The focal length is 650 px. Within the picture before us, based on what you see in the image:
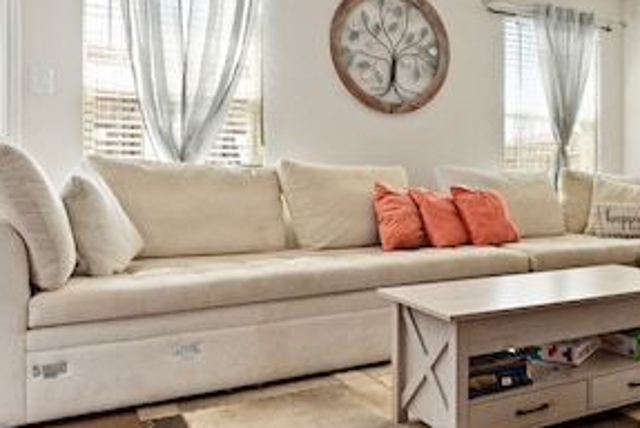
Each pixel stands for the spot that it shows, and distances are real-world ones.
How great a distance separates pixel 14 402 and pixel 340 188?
1749mm

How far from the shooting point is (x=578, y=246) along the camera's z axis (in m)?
3.44

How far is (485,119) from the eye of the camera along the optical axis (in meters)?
4.45

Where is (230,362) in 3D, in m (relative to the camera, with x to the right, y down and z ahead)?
(-0.32, 0.58, 2.73)

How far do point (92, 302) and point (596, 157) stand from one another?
12.6 ft

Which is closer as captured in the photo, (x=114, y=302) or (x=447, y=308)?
(x=447, y=308)

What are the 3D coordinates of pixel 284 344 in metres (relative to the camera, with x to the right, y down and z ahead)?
(-0.12, 0.53, 2.81)

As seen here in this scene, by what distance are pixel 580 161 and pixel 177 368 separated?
354 cm

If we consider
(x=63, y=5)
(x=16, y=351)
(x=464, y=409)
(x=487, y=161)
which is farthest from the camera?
(x=487, y=161)

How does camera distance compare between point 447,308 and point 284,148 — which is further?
point 284,148

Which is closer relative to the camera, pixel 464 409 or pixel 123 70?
pixel 464 409

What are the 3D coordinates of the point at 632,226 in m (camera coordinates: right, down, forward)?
(1.96, 0.08, 3.82)

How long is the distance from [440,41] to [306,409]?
2.69m

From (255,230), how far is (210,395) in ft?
3.16

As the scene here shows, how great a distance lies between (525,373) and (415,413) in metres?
0.41

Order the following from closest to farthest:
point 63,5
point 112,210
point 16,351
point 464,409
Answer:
point 464,409 → point 16,351 → point 112,210 → point 63,5

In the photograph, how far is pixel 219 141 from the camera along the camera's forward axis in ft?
12.6

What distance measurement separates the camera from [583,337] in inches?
85.7

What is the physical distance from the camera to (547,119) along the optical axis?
4648 millimetres

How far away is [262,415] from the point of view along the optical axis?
98.3 inches

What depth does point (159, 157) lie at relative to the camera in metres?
3.68

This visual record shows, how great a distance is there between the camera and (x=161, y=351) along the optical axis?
2.64 m

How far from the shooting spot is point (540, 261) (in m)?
3.29
